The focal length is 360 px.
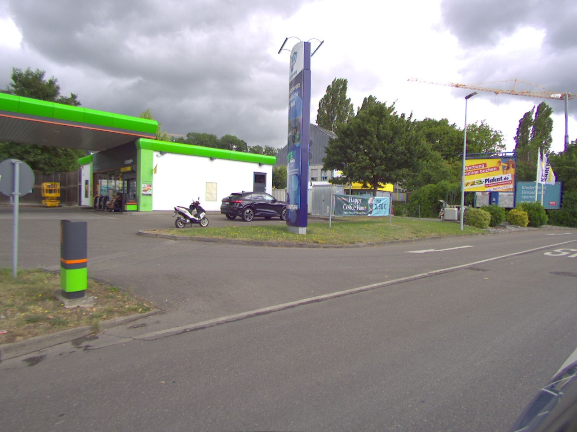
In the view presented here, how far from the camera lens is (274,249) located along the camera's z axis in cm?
1118

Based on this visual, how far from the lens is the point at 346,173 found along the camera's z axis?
25384 mm

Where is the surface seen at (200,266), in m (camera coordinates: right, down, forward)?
(-1.99, 1.10, 7.93)

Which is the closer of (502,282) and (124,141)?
(502,282)

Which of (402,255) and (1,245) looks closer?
(1,245)

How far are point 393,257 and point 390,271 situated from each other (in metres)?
2.35

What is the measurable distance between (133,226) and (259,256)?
705 centimetres

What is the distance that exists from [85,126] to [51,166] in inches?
831

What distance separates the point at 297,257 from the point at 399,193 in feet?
135

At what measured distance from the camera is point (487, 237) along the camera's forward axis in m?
19.6

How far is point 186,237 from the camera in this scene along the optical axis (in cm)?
1184

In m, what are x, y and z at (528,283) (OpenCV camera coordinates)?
(5.10, 1.38, 8.02)

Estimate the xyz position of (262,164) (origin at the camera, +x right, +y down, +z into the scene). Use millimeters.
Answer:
(-1976, -3729, 26808)

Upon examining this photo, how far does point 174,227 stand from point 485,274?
10151mm

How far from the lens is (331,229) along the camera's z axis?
51.3 feet

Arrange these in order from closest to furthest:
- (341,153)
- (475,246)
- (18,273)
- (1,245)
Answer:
1. (18,273)
2. (1,245)
3. (475,246)
4. (341,153)

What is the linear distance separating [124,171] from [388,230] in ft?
53.7

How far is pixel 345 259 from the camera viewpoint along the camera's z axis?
33.3ft

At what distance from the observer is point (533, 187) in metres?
39.2

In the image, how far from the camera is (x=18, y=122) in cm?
1753

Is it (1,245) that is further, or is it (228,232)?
(228,232)

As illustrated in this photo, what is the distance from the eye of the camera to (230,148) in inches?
971

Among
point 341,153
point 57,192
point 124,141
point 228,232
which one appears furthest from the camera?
point 57,192
